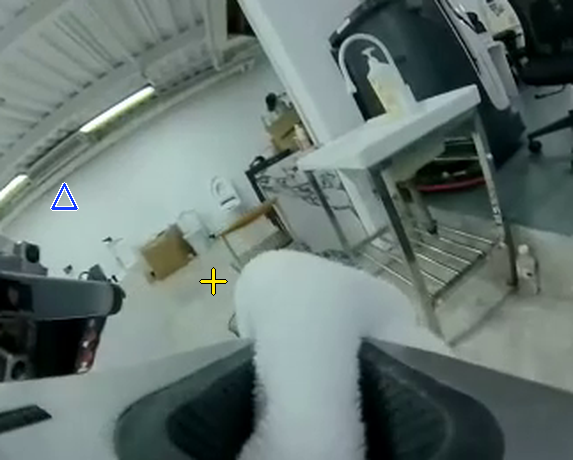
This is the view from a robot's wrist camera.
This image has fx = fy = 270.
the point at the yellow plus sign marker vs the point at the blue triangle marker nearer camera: point at the yellow plus sign marker
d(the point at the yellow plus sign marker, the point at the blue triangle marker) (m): 3.44
